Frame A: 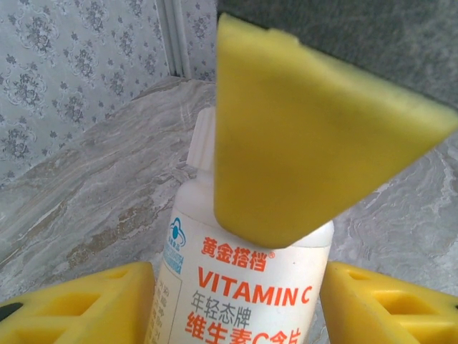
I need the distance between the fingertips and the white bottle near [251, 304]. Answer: 3.6 cm
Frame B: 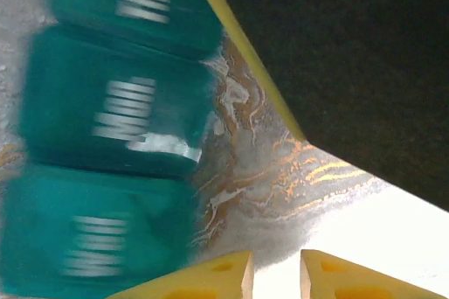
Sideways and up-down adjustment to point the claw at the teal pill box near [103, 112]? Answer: 5.0 cm to the left; 3.6 cm up
